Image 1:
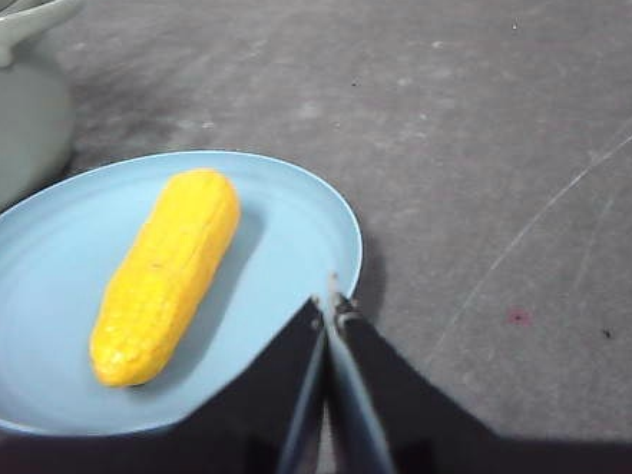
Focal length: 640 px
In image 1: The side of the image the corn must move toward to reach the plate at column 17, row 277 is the left.
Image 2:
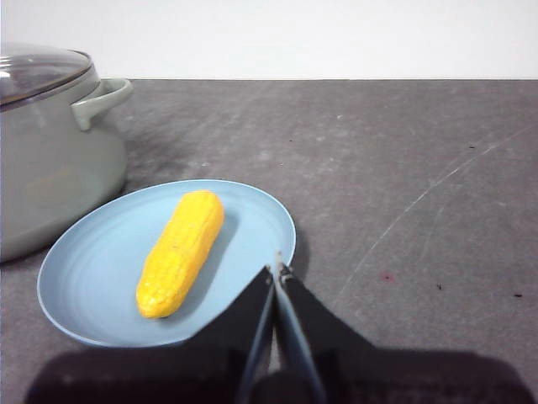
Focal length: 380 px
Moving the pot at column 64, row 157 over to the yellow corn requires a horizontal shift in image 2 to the right.
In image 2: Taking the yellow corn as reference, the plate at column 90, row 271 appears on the left side in the photo.
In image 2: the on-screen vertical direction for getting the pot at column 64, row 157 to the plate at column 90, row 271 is down
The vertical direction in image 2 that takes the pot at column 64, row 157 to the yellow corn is down.
